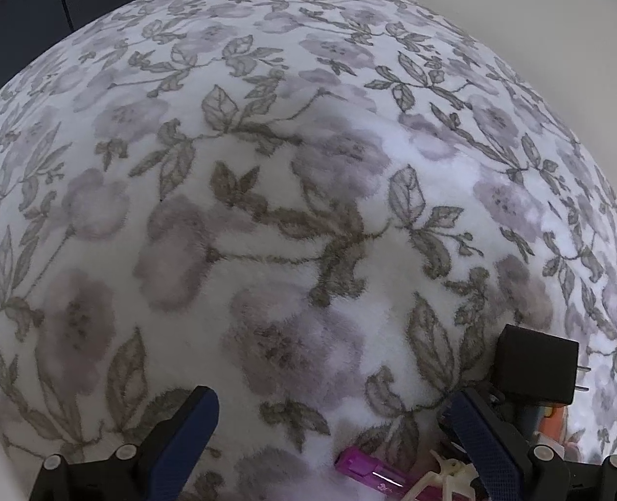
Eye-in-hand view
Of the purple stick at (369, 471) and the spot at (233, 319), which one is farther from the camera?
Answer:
The spot at (233, 319) lies farther out.
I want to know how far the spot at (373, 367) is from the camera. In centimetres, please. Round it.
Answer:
That's 14 centimetres.
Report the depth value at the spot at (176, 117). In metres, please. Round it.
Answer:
0.19 metres from the camera.
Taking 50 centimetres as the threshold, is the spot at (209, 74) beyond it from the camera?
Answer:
no
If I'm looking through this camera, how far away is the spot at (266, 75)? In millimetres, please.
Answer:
About 214 millimetres from the camera.
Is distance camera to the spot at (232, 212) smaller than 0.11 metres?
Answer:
no
